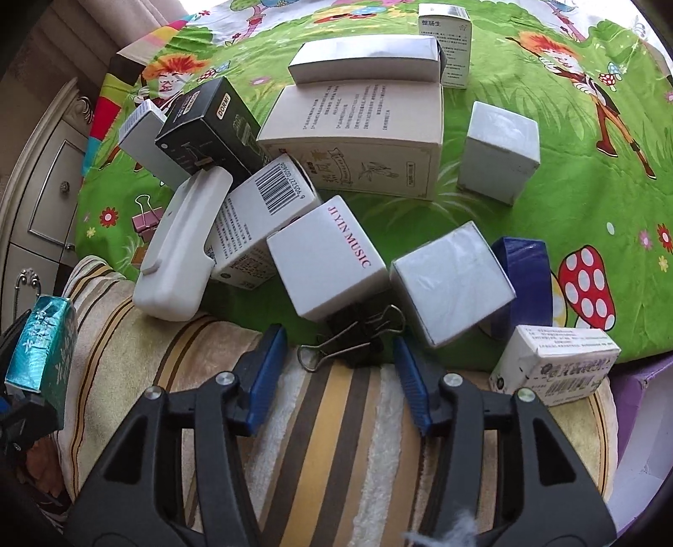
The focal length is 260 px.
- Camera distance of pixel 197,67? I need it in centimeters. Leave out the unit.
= 30.5
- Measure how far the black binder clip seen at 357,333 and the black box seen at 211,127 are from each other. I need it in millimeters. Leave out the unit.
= 122
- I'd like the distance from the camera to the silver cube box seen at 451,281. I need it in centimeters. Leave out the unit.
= 9.9
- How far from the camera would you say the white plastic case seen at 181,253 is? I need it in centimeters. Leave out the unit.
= 10.1
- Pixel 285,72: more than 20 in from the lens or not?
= No
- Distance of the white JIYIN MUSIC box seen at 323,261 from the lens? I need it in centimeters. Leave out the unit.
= 10.6
